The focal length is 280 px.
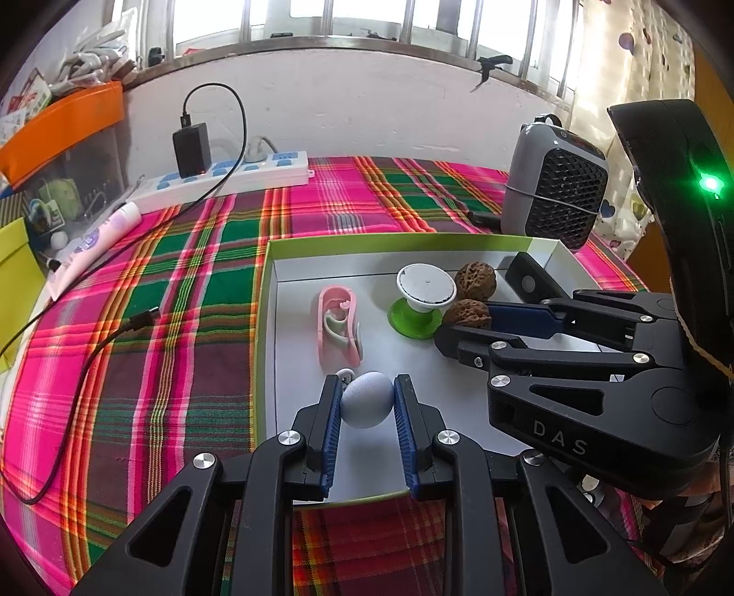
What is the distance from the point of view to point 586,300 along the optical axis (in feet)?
0.418

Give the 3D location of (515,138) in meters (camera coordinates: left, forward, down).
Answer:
(-0.333, 0.480, -0.387)

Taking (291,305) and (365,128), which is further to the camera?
(365,128)

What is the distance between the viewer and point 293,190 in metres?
0.298

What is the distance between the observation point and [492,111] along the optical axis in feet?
1.416

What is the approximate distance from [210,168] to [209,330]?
272 mm

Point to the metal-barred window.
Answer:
(367, 17)

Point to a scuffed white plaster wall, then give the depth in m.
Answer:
(375, 113), 0.416 m

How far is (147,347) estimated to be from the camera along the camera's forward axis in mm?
142

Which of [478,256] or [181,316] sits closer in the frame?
[181,316]

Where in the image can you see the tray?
[270, 293]

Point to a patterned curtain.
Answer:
(642, 55)

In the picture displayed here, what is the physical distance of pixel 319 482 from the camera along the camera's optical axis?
0.064 meters

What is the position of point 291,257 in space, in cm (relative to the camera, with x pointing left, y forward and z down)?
(4.8, 17.4, -3.5)

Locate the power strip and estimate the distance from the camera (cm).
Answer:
(233,182), 28.5 cm

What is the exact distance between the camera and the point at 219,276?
0.626 ft

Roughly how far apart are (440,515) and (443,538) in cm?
1.2

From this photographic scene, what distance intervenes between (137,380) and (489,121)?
67.1cm

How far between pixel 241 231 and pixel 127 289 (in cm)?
11.8

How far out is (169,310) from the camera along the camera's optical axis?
6.49 inches

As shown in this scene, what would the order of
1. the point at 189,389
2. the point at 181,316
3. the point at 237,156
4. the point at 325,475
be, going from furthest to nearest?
the point at 237,156 > the point at 181,316 > the point at 189,389 > the point at 325,475

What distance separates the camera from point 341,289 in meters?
0.162
